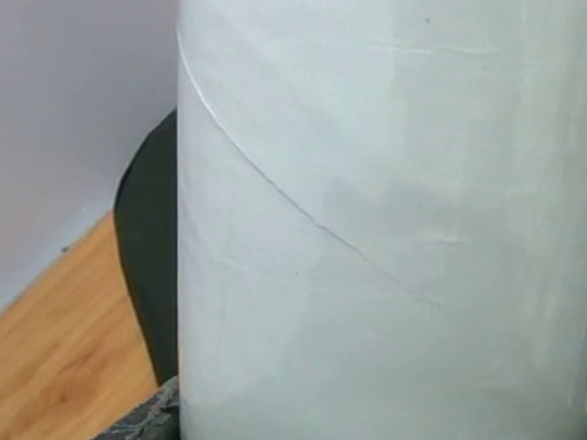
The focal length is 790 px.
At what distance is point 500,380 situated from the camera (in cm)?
9.1

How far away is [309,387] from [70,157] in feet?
2.336

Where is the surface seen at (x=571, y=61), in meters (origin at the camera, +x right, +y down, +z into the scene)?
(0.029, -0.017, 0.083)

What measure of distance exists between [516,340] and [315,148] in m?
0.032

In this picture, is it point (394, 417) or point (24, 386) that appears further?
point (24, 386)

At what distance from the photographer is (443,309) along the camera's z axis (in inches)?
3.45

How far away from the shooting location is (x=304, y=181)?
88 mm

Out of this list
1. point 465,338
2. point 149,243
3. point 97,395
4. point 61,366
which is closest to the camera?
point 465,338

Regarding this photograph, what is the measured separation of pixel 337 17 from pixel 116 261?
0.650 m

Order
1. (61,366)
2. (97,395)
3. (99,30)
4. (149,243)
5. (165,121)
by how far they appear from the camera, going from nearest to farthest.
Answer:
(97,395)
(61,366)
(149,243)
(99,30)
(165,121)

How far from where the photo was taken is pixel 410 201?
0.279ft

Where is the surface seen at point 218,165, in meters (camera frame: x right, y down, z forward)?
(-0.008, -0.006, 0.094)

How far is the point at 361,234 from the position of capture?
3.42 inches

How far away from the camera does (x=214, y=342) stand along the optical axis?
0.100 metres

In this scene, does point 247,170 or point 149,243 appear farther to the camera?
point 149,243

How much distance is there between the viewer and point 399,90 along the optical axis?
0.083m

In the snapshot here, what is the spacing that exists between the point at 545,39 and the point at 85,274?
673 millimetres

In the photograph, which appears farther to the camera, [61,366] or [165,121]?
[165,121]

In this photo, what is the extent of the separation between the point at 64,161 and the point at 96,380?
244 millimetres

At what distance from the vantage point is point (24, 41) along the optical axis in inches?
28.55

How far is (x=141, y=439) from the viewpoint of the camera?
11.0cm

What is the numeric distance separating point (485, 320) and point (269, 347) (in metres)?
0.026

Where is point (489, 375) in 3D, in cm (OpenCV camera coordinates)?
(2.3, 1.8, 9.0)
